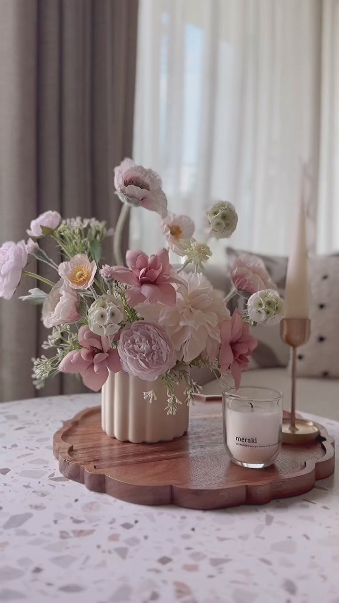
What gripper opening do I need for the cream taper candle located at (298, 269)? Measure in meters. 0.025 meters
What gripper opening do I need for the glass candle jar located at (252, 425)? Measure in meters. 0.069 meters
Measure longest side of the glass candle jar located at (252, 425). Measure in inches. 3.8 inches
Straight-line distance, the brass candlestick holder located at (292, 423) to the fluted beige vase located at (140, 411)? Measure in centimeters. 20.9 centimeters
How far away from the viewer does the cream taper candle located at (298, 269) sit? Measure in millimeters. 1091 millimeters
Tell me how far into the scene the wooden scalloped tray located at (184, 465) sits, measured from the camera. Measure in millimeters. 996 millimeters
